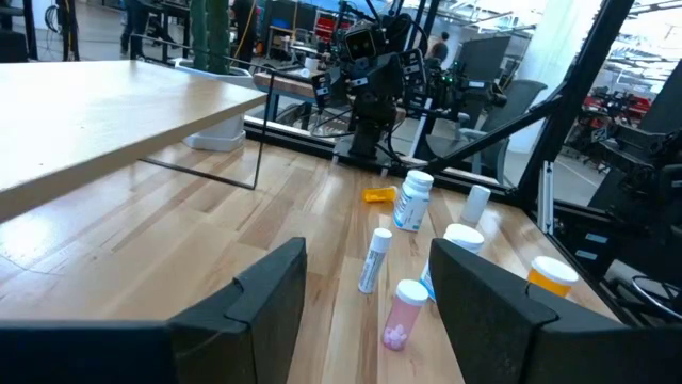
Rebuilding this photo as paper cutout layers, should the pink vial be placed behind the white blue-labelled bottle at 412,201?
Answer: No
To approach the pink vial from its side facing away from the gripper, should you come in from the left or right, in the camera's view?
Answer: Right
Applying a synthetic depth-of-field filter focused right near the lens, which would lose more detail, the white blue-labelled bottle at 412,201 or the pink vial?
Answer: The white blue-labelled bottle
